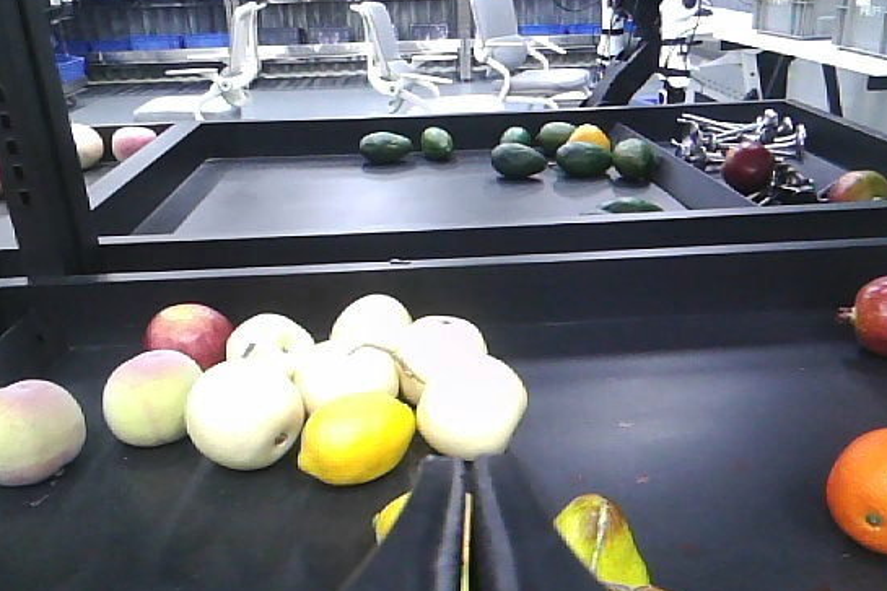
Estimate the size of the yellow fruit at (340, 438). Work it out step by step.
True size ≈ 8.0 cm
Edges: (301, 438), (410, 438)
Size in the image = 410 − 301 = 109 px
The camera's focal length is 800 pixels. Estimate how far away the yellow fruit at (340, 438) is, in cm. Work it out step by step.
Depth = focal length × true size ÷ size in the image = 800 × 8.0 ÷ 109 = 58.7 cm
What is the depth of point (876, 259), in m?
0.84
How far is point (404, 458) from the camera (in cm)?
62.8
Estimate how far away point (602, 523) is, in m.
0.42
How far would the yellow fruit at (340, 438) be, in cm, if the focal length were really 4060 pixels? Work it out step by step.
Depth = focal length × true size ÷ size in the image = 4060 × 8.0 ÷ 109 = 298.0 cm
